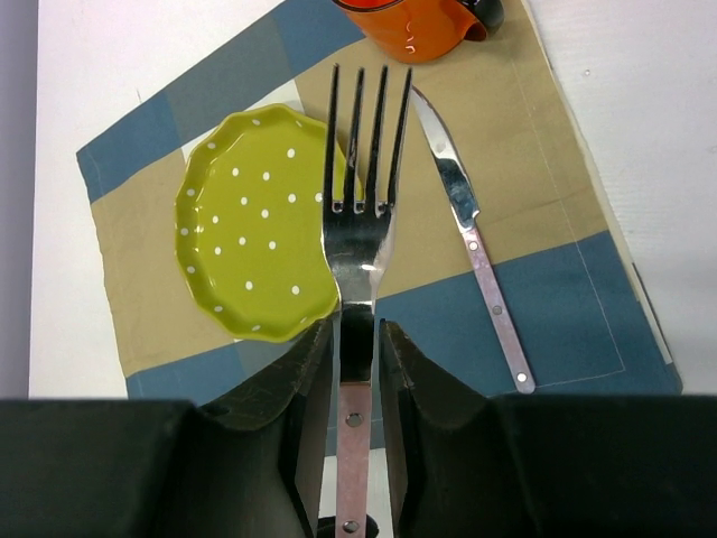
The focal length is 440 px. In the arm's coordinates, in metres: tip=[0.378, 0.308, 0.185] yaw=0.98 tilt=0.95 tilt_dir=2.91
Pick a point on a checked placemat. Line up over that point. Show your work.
Checked placemat: at (560, 291)
Where the gripper would land: (354, 329)
Error right in the picture ≈ 0.057 m
Error up in the picture ≈ 0.005 m
Picture right, in the arm's axes = (cos(yaw), sin(yaw)) = (cos(0.98), sin(0.98)) = (0.557, 0.830)
Picture up, in the arm's axes = (-sin(yaw), cos(yaw)) = (-0.830, 0.557)
Move = error right × picture right + error up × picture up = 0.057 × (0.557, 0.830) + 0.005 × (-0.830, 0.557) = (0.028, 0.050) m
Target = tip + move = (0.378, 0.308) + (0.028, 0.050) = (0.406, 0.358) m
Length of the move = √(0.028² + 0.050²) = 0.057 m
Lined up before moving (within 0.02 m)? 0.057 ≥ 0.02, so no
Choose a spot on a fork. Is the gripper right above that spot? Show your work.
Fork: at (363, 213)
Where the gripper would land: (354, 329)
Error right in the picture ≈ 0.007 m
Error up in the picture ≈ 0.037 m
Picture right, in the arm's axes = (cos(yaw), sin(yaw)) = (cos(0.98), sin(0.98)) = (0.557, 0.830)
Picture up, in the arm's axes = (-sin(yaw), cos(yaw)) = (-0.830, 0.557)
Move = error right × picture right + error up × picture up = 0.007 × (0.557, 0.830) + 0.037 × (-0.830, 0.557) = (-0.027, 0.026) m
Target = tip + move = (0.378, 0.308) + (-0.027, 0.026) = (0.351, 0.334) m
Length of the move = √((-0.027)² + 0.026²) = 0.037 m
Lined up (within 0.02 m)? 0.037 ≥ 0.02, so no
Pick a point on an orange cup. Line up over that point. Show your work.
Orange cup: at (409, 29)
Where the gripper would land: (354, 329)
Error right in the picture ≈ -0.024 m (as if seen from straight overhead; perspective puts the point's pixel right of the landing spot)
Error up in the picture ≈ 0.168 m
Picture right, in the arm's axes = (cos(yaw), sin(yaw)) = (cos(0.98), sin(0.98)) = (0.557, 0.830)
Picture up, in the arm's axes = (-sin(yaw), cos(yaw)) = (-0.830, 0.557)
Move = error right × picture right + error up × picture up = -0.024 × (0.557, 0.830) + 0.168 × (-0.830, 0.557) = (-0.153, 0.074) m
Target = tip + move = (0.378, 0.308) + (-0.153, 0.074) = (0.225, 0.382) m
Length of the move = √((-0.153)² + 0.074²) = 0.170 m
Lined up before moving (within 0.02 m)? 0.170 ≥ 0.02, so no
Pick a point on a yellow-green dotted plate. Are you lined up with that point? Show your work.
Yellow-green dotted plate: at (252, 234)
Where the gripper would land: (354, 329)
Error right in the picture ≈ -0.185 m
Error up in the picture ≈ 0.052 m
Picture right, in the arm's axes = (cos(yaw), sin(yaw)) = (cos(0.98), sin(0.98)) = (0.557, 0.830)
Picture up, in the arm's axes = (-sin(yaw), cos(yaw)) = (-0.830, 0.557)
Move = error right × picture right + error up × picture up = -0.185 × (0.557, 0.830) + 0.052 × (-0.830, 0.557) = (-0.146, -0.125) m
Target = tip + move = (0.378, 0.308) + (-0.146, -0.125) = (0.232, 0.183) m
Length of the move = √((-0.146)² + (-0.125)²) = 0.192 m
Lined up (within 0.02 m)? 0.192 ≥ 0.02, so no
